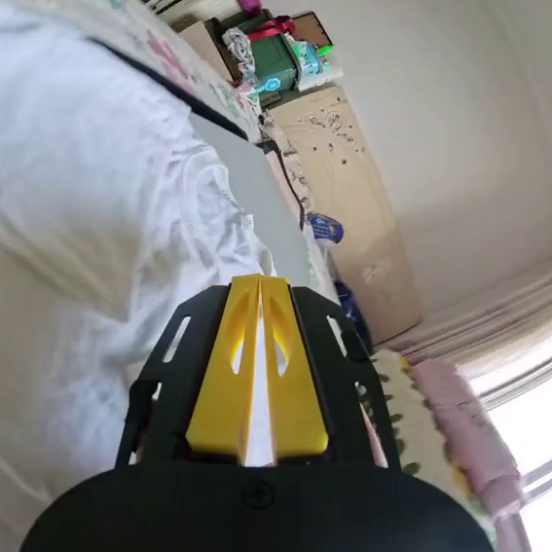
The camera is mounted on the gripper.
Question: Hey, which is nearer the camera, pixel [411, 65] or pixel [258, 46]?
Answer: Pixel [258, 46]

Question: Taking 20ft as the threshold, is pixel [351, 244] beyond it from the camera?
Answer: No

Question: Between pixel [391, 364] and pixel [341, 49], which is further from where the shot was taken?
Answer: Pixel [341, 49]

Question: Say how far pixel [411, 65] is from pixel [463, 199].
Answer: 4.2ft

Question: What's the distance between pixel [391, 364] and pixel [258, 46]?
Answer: 7.0ft

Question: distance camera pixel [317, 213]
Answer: 7.2ft

